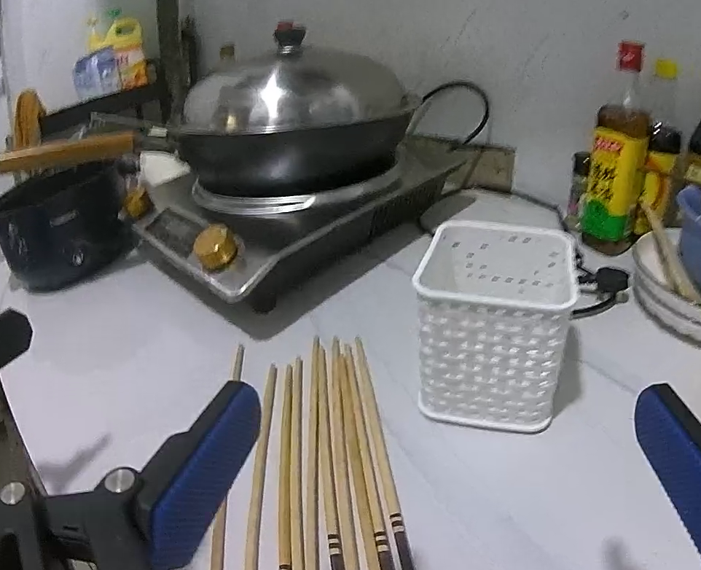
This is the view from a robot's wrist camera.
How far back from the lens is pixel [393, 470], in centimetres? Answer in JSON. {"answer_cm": 28.7}
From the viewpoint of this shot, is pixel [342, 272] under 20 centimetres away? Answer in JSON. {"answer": false}
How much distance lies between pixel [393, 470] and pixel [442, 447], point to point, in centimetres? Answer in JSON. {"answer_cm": 3.9}
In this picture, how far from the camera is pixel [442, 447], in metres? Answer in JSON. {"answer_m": 0.298}
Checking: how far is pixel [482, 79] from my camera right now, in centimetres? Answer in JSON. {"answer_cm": 61.6}
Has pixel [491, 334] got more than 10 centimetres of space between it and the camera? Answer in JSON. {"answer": true}
